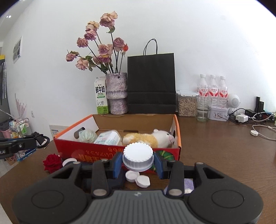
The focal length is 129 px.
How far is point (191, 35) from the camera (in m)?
0.556
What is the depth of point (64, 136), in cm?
34.3
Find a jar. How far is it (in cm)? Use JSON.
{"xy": [187, 103], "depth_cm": 61.2}
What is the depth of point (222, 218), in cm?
3.2
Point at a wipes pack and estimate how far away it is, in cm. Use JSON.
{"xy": [108, 137], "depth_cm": 31.0}
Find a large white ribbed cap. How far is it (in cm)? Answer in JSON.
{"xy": [138, 156], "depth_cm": 13.6}
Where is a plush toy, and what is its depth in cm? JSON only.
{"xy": [148, 137], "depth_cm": 30.7}
